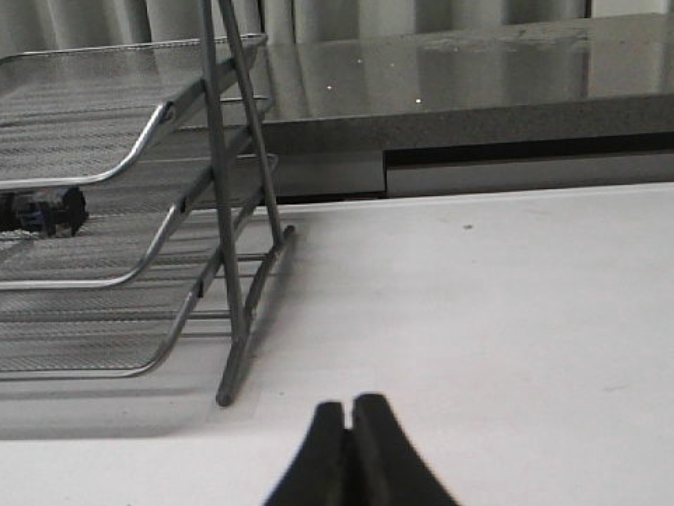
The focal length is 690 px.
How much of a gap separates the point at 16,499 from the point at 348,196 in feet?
1.538

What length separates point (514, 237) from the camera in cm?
63.4

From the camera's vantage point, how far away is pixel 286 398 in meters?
0.448

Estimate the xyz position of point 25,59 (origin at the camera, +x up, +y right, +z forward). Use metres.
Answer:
(0.190, -0.306, 0.691)

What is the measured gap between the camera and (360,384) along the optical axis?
45.3 cm

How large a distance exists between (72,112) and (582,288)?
427mm

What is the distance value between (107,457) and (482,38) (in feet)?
3.074

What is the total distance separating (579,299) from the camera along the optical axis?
528 mm

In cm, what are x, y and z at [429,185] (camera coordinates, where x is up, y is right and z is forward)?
(7.4, 10.1, 75.6)

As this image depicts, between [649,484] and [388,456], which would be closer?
[388,456]

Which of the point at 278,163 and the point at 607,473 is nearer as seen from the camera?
the point at 607,473

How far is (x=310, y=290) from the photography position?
580mm

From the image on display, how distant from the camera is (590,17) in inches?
48.11

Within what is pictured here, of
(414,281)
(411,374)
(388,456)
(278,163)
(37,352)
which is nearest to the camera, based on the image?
(388,456)

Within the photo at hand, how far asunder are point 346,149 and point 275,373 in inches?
13.15

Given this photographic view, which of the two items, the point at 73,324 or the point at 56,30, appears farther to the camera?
the point at 56,30

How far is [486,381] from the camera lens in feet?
1.455

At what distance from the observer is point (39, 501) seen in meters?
0.384

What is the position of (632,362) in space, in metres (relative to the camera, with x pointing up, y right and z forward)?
(-0.071, 0.193, 0.449)

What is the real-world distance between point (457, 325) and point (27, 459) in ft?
0.977

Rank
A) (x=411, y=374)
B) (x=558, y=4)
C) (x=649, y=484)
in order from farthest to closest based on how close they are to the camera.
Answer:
(x=558, y=4), (x=411, y=374), (x=649, y=484)

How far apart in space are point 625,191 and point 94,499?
57.5 cm

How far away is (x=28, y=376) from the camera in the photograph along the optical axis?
1.421 ft
